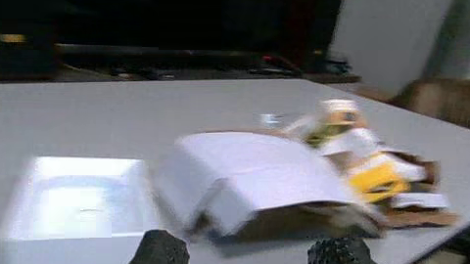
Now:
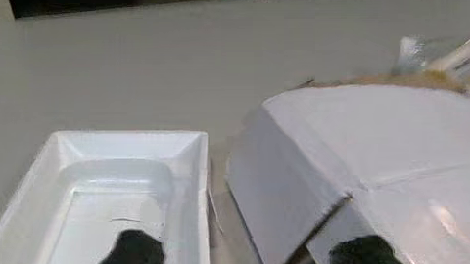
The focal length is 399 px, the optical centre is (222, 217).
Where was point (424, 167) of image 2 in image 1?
[262, 167]
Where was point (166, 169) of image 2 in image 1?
[117, 181]
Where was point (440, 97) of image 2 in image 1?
[275, 140]
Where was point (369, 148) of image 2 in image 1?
[236, 159]
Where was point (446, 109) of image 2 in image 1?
[278, 145]
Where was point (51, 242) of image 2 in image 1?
[44, 220]
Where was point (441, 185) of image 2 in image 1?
[269, 173]
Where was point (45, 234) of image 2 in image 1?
[39, 215]
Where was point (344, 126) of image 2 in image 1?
[223, 150]
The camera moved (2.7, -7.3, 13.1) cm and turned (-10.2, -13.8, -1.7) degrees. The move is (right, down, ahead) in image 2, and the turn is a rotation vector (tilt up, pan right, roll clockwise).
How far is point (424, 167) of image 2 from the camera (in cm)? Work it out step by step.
Match in image 1: (262, 167)
Lens distortion: small
Without the rotation = (262, 167) rotated by (10.2, 13.8, 1.7) degrees = (370, 90)
Disparity in y = 90 - 167 = -77 px
Pixels from centre = 90 - 217 = -127 px
Depth = (focal length · move down - pixels from centre · move ahead) / disparity = (399 · (-7.3) - (-127) · 13.1) / (-77) = (-2912.7 - (-1663.7)) / (-77) = -1249 / (-77) = 16.2 cm
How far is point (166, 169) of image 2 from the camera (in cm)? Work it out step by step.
Match in image 1: (117, 181)
Lens distortion: small
Without the rotation = (117, 181) rotated by (10.2, 13.8, 1.7) degrees = (216, 108)
Disparity in y = 108 - 169 = -61 px
Pixels from centre = 108 - 217 = -109 px
Depth = (focal length · move down - pixels from centre · move ahead) / disparity = (399 · (-7.3) - (-109) · 13.1) / (-61) = (-2912.7 - (-1427.9)) / (-61) = -1484.8 / (-61) = 24.3 cm
